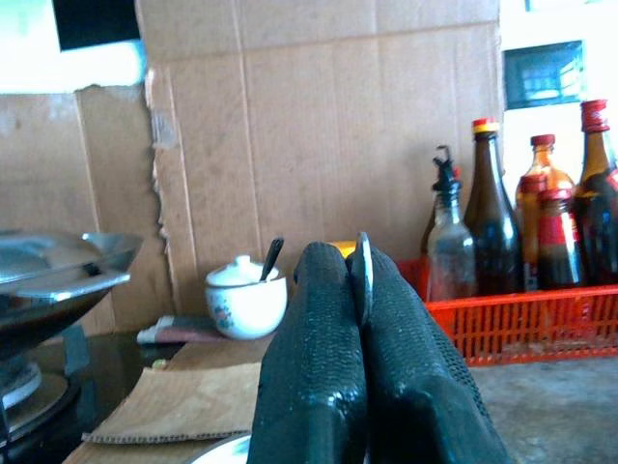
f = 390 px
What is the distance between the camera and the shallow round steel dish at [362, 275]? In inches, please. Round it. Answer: 3
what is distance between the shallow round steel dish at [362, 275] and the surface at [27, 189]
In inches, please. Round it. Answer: 29
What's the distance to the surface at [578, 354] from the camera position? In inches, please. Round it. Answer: 16
